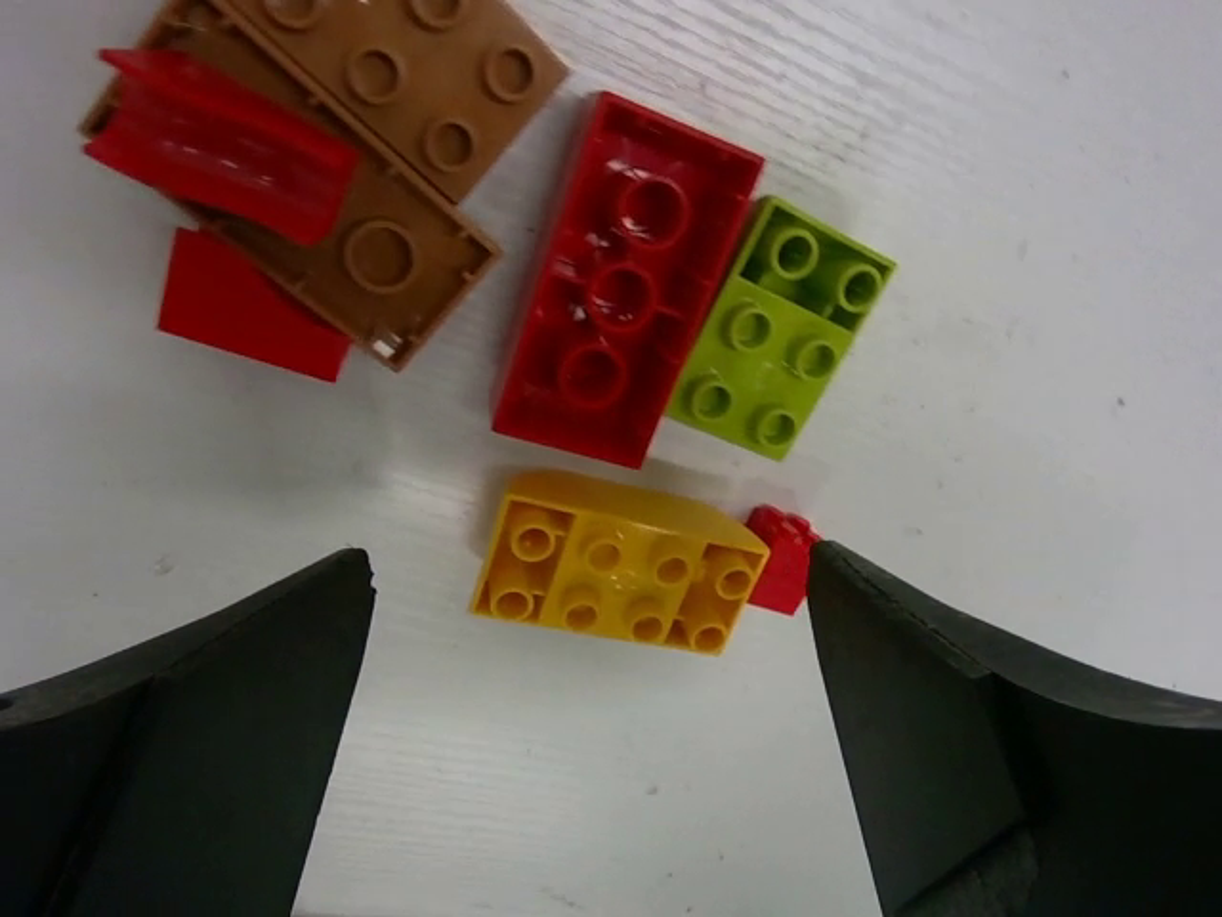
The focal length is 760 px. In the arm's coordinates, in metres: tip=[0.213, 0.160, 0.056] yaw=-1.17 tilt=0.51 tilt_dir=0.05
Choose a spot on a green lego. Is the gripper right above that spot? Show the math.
Green lego: at (804, 285)
Going straight down, the gripper lands at: (577, 527)
Offset right in the image ≈ 0.049 m
Offset up in the image ≈ 0.049 m
Image right, in the arm's axes = (cos(yaw), sin(yaw)) = (cos(-1.17), sin(-1.17)) = (0.390, -0.921)
Image up, in the arm's axes = (-sin(yaw), cos(yaw)) = (0.921, 0.390)
Move = offset right · image right + offset up · image up = 0.049 · (0.390, -0.921) + 0.049 · (0.921, 0.390) = (0.064, -0.026) m
New position = tip + move = (0.213, 0.160) + (0.064, -0.026) = (0.277, 0.134) m
Length of the move = √(0.064² + (-0.026)²) = 0.069 m
Lined up (within 0.02 m)? 0.069 ≥ 0.02, so no
